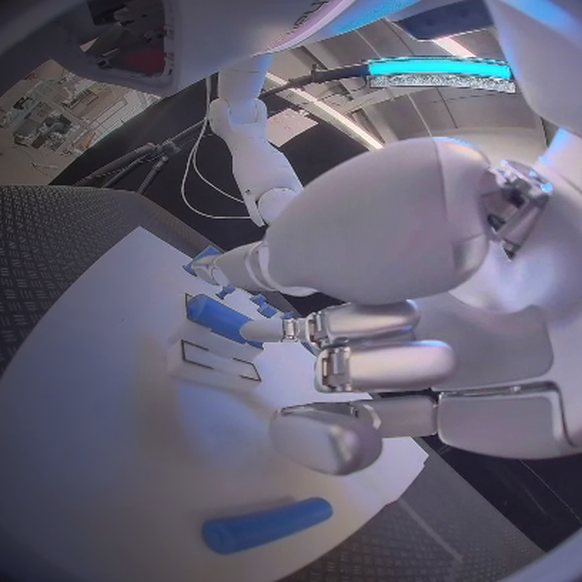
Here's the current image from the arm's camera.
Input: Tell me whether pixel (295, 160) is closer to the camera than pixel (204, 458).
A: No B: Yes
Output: A
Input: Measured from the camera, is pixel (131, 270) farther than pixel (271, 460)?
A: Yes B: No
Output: A
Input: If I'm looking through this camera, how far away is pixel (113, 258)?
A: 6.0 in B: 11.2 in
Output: A
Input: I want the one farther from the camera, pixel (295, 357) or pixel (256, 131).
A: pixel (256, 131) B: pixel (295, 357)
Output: A
